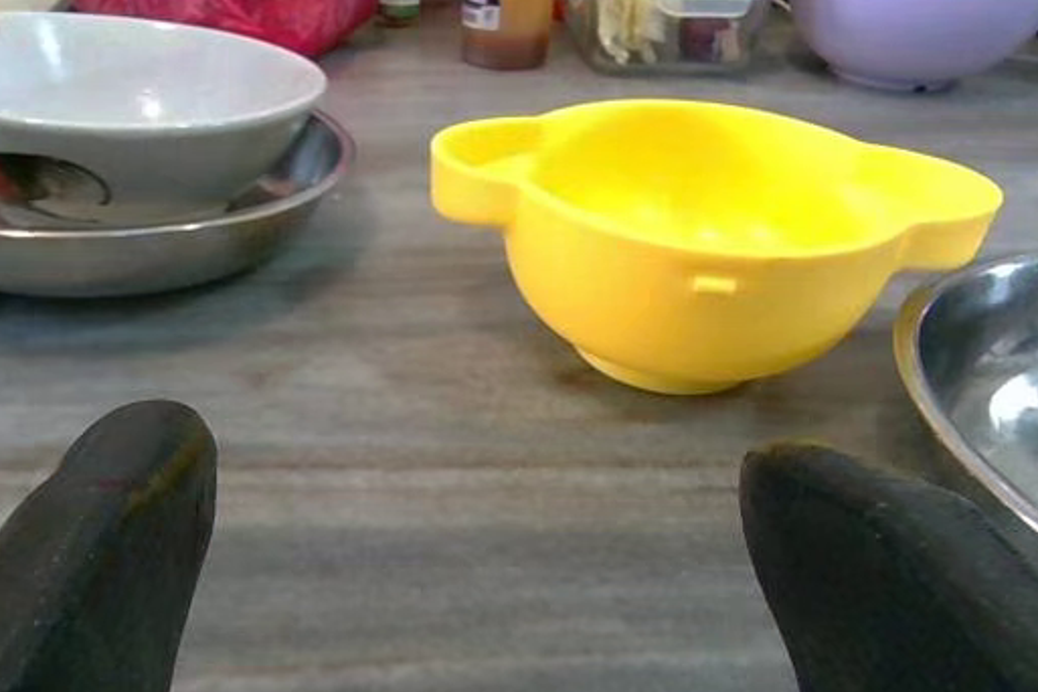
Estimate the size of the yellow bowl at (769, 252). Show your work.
Actual span: about 11.4 cm
Edges: (507, 238), (962, 263)
Span in pixels = sqrt((962 - 507)^2 + (263 - 238)^2) = 456 px
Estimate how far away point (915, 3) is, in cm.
42.4
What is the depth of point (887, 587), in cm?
7.2
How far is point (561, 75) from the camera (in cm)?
47.0
